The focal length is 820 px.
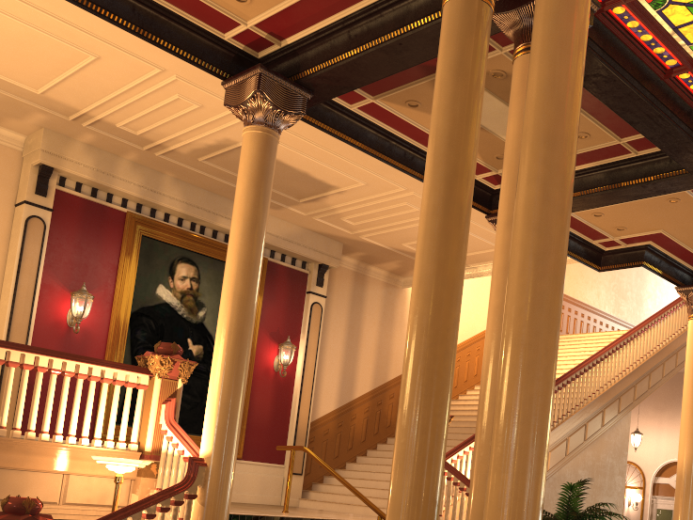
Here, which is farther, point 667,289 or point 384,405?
point 667,289

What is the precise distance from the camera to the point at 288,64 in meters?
8.92

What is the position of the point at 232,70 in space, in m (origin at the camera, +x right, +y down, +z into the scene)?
(-1.15, -1.87, 9.05)

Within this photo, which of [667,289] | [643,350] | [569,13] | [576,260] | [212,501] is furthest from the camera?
[667,289]

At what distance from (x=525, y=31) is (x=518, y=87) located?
447mm

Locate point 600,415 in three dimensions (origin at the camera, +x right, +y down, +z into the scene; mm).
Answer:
(4770, 2842, 14697)

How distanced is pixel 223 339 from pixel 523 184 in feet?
13.1

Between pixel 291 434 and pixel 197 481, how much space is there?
668 centimetres

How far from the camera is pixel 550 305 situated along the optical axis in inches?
188

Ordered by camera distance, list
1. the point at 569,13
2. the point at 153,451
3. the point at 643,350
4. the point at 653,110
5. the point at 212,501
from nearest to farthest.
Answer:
the point at 569,13 → the point at 212,501 → the point at 653,110 → the point at 153,451 → the point at 643,350

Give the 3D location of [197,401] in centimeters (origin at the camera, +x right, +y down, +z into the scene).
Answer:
(-235, 226, 1329)

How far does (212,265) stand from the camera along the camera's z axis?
13851 millimetres

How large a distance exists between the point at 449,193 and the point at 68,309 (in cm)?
812

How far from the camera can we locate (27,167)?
1221 centimetres

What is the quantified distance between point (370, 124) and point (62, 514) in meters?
5.43

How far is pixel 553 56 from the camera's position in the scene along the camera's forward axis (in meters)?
5.20

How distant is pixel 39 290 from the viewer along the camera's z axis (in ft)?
39.4

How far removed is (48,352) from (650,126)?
21.0ft

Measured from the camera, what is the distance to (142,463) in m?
7.74

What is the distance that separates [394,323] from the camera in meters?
16.7

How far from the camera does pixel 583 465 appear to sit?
1422cm

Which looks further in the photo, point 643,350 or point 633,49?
point 643,350

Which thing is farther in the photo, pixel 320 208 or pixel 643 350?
pixel 643 350
